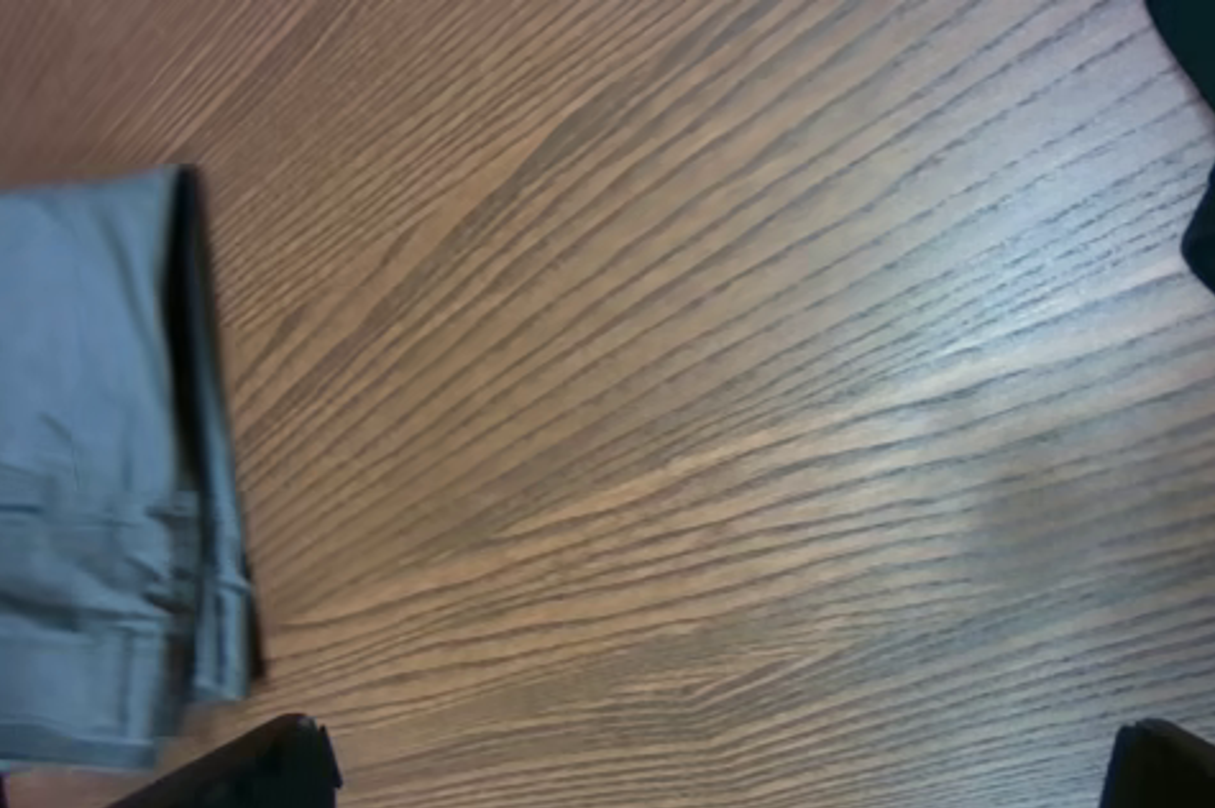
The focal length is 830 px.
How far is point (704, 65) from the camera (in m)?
0.25
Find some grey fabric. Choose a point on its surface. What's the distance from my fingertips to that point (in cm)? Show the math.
Where the fingertips would meet: at (717, 761), depth: about 9.5 cm
Grey fabric: at (75, 533), depth: about 42.8 cm
Ahead = object depth - fingertip depth = 42.8 - 9.5 = 33.3 cm
Right of the fingertips: about -33.5 cm
Down from the fingertips: about 0.5 cm
Distance = sqrt(ahead^2 + right^2 + down^2) = sqrt(33.3^2 + (-33.5)^2 + 0.5^2) = 47.2 cm
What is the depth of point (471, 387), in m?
0.31
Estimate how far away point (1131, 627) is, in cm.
21.9
